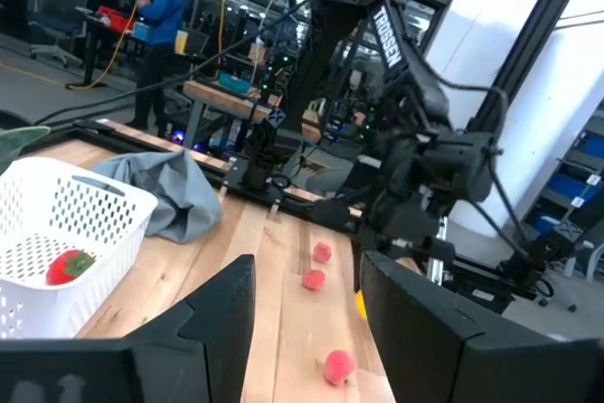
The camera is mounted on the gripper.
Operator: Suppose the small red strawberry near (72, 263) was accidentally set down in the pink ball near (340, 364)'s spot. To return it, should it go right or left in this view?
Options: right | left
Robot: left
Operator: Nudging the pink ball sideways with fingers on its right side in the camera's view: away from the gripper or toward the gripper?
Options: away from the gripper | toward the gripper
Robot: toward the gripper
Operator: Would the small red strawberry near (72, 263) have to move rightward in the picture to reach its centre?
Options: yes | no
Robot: yes
